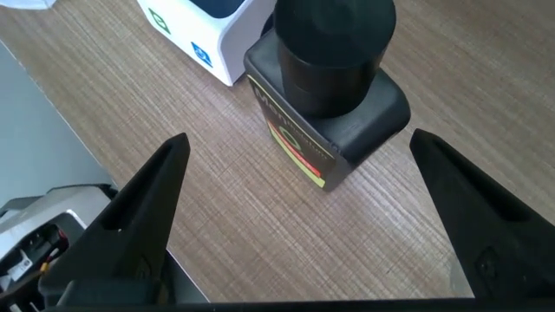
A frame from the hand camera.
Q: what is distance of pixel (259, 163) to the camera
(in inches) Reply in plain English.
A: Relative to the camera, pixel (259, 163) sits at a depth of 8.0 inches.
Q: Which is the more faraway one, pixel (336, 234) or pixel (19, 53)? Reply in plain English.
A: Seen from the camera, of pixel (336, 234) and pixel (19, 53) the further one is pixel (19, 53).
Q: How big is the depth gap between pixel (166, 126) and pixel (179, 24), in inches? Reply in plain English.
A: The depth gap between pixel (179, 24) and the farther pixel (166, 126) is 1.1 inches.
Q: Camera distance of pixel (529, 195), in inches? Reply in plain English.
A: Relative to the camera, pixel (529, 195) sits at a depth of 7.3 inches.
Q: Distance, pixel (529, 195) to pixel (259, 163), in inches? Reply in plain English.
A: Measured in 3D, the distance from pixel (529, 195) to pixel (259, 163) is 7.1 inches.
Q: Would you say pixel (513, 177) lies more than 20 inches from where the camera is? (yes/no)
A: no
